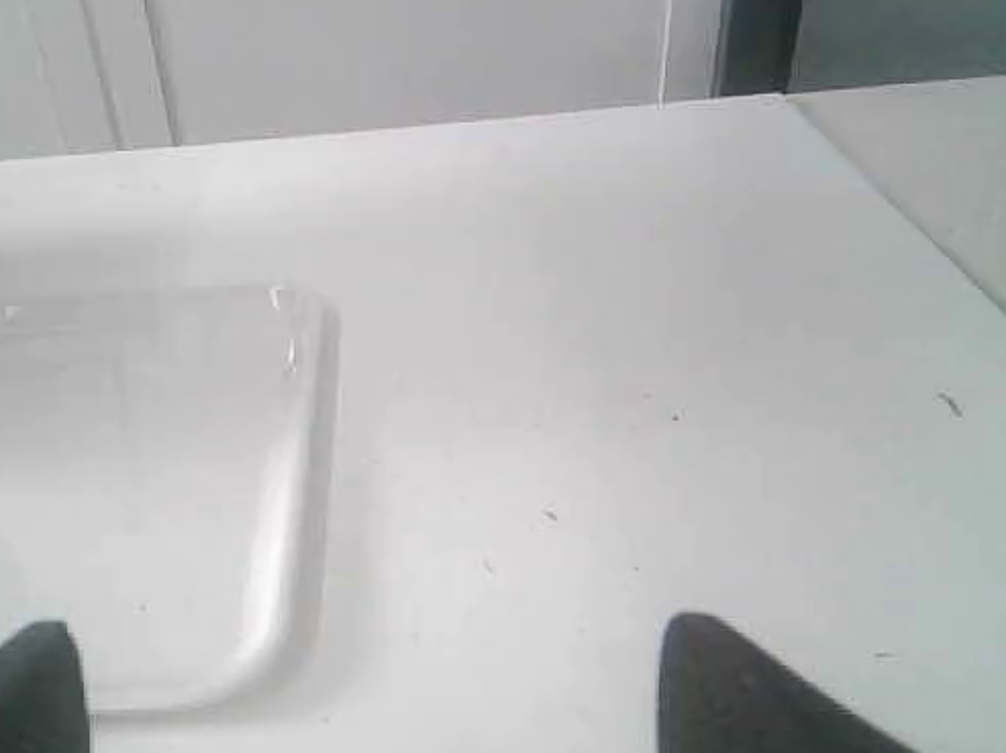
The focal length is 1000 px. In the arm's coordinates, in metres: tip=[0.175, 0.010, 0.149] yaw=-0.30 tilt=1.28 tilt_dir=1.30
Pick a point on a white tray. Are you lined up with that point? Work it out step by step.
White tray: at (78, 492)
Going straight down, the gripper lands: below the image
Offset right in the image ≈ -0.120 m
Offset up in the image ≈ 0.222 m
Image right, in the arm's axes = (cos(yaw), sin(yaw)) = (cos(-0.30), sin(-0.30)) = (0.955, -0.296)
Image up, in the arm's axes = (-sin(yaw), cos(yaw)) = (0.296, 0.955)
Move = offset right × image right + offset up × image up = -0.120 × (0.955, -0.296) + 0.222 × (0.296, 0.955) = (-0.049, 0.248) m
Goal = tip + move = (0.175, 0.010) + (-0.049, 0.248) = (0.126, 0.258) m
Length of the move = √((-0.049)² + 0.248²) = 0.253 m
Lined up (within 0.02 m)? 0.253 ≥ 0.02, so no
